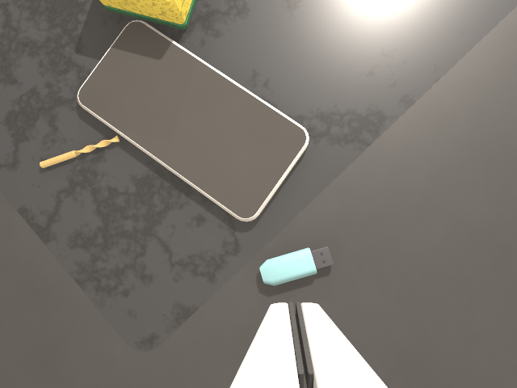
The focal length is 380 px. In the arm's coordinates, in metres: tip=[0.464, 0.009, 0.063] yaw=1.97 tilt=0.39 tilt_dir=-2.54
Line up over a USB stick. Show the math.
USB stick: at (295, 265)
Where the gripper would land: (292, 266)
Offset right in the picture ≈ 0.001 m
Offset up in the picture ≈ 0.001 m
Picture right, in the arm's axes = (cos(yaw), sin(yaw)) = (cos(1.97), sin(1.97)) = (-0.389, 0.921)
Picture up, in the arm's axes = (-sin(yaw), cos(yaw)) = (-0.921, -0.389)
Move = offset right · picture right + offset up · picture up = 0.001 · (-0.389, 0.921) + 0.001 · (-0.921, -0.389) = (-0.001, 0.001) m
Target = tip + move = (0.464, 0.009) + (-0.001, 0.001) = (0.463, 0.010) m
Distance to move = √((-0.001)² + 0.001²) = 0.001 m
Already lined up (within 0.02 m)? 0.001 < 0.02, so yes
